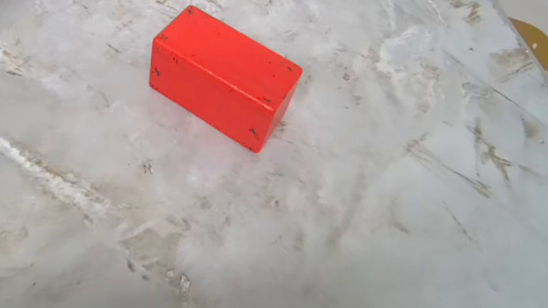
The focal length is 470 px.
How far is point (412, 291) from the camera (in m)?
0.18
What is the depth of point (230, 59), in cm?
19.5
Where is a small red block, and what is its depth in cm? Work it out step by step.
Location: (214, 71)
Edges: (154, 39), (283, 112)
Size in the image = √((283 − 154)² + (112 − 39)²) = 148 px
True size ≈ 6.0 cm
Distance = focal length × true size / size in the image = 470 × 6.0 / 148 = 19.1 cm
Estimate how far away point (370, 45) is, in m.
0.26
